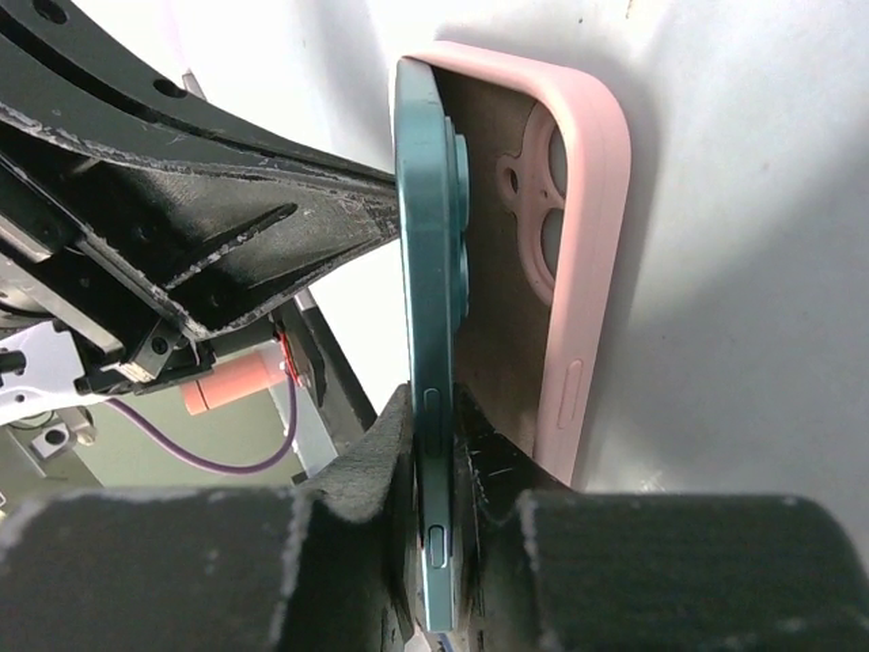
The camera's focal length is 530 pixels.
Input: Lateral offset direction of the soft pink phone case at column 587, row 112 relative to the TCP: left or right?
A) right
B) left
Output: A)
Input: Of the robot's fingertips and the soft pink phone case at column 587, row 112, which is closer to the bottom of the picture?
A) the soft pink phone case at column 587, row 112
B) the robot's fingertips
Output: B)
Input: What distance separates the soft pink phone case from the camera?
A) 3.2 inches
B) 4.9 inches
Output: A)
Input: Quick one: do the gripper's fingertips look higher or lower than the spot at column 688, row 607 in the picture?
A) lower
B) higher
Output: B)
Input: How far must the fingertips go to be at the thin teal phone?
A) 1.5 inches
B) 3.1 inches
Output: B)
